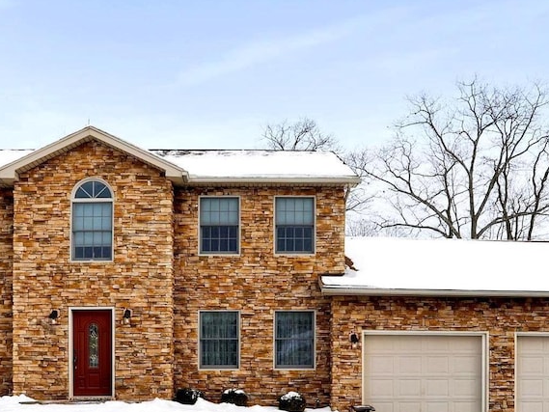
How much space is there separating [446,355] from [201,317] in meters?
5.63

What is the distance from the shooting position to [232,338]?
1818cm

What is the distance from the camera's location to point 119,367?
17.2m

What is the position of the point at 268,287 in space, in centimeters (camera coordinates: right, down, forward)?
(-14, 187, 1822)

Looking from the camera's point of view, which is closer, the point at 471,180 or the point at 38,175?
the point at 38,175

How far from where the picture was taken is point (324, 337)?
59.6 feet

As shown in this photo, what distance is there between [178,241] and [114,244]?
1.54 meters

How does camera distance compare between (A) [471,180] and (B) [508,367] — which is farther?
(A) [471,180]

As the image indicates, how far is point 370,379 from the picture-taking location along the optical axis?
17.8 m

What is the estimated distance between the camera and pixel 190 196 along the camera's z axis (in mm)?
18322

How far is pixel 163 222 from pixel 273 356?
13.1ft

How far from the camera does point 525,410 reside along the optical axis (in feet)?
59.5

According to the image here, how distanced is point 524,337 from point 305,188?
6011 millimetres

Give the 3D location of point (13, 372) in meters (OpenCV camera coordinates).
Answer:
(-5.81, 3.71, 17.25)

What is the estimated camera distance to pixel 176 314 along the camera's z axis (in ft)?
59.4

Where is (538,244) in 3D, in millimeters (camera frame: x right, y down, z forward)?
(7206, 1057, 21940)

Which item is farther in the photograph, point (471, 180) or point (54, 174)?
point (471, 180)

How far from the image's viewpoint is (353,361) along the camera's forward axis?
17559 millimetres

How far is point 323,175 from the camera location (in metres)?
18.0

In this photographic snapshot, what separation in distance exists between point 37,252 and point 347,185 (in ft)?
23.8

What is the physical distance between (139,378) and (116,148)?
5.11 m
